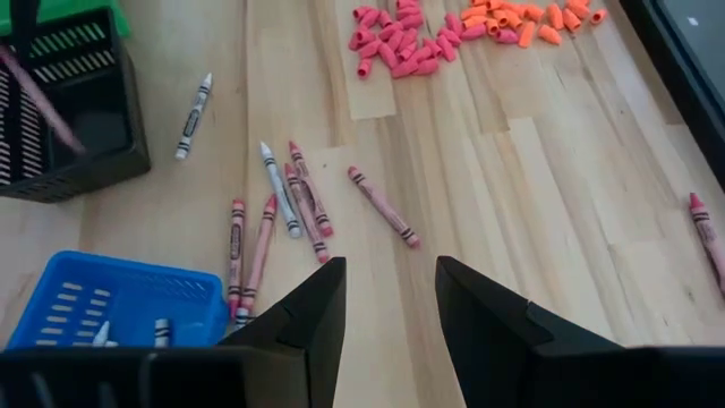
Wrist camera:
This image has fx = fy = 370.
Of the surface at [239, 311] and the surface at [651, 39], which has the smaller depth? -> The surface at [239, 311].
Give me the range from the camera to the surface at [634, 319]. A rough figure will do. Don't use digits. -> Ten inches.
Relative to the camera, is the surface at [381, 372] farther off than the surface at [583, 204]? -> No.
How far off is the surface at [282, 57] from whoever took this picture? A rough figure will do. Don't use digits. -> Fourteen inches.
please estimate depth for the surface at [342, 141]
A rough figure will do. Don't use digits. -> Thirteen inches.
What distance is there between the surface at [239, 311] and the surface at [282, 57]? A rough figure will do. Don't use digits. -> Ten inches.
